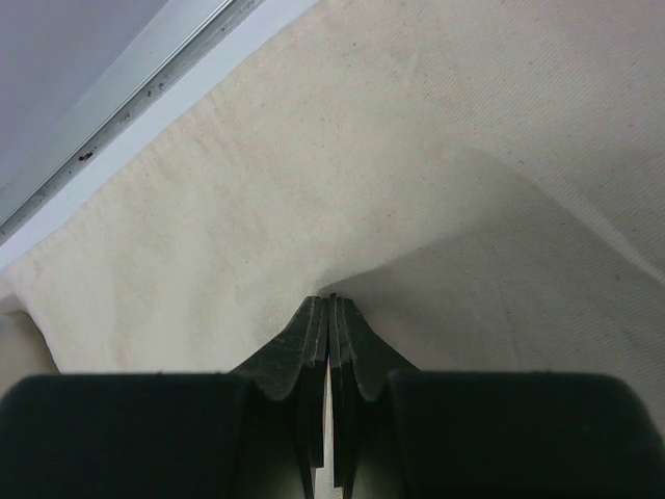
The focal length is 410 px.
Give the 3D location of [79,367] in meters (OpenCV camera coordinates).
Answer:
(-0.160, 0.076, 0.258)

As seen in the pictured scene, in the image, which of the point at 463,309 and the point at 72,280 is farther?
the point at 72,280

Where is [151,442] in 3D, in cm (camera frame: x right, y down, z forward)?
(-1.2, 1.4, 2.8)

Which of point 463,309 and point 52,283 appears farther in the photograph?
point 52,283

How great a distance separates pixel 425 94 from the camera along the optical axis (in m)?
0.116

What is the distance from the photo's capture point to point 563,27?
0.319 ft

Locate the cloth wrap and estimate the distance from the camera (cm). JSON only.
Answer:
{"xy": [209, 240], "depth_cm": 17.4}

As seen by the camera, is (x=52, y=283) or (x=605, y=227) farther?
(x=52, y=283)

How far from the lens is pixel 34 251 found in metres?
0.253

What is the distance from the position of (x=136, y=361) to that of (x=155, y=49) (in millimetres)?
157

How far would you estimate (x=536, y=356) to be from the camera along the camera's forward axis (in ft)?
0.384

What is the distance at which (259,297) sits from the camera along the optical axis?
0.165m

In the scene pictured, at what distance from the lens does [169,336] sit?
0.201 meters

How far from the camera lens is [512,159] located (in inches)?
4.29

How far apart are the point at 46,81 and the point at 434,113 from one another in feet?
0.557

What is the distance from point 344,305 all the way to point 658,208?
8.3 cm

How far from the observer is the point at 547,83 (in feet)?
0.333

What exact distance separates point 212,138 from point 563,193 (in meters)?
0.123
